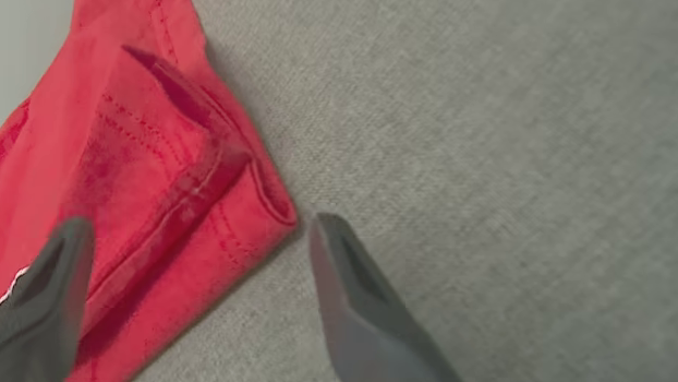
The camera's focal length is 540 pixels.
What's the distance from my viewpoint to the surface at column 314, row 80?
0.141 m.
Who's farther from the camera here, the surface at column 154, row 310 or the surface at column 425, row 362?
The surface at column 154, row 310.
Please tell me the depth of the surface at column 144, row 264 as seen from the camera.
0.144 m.
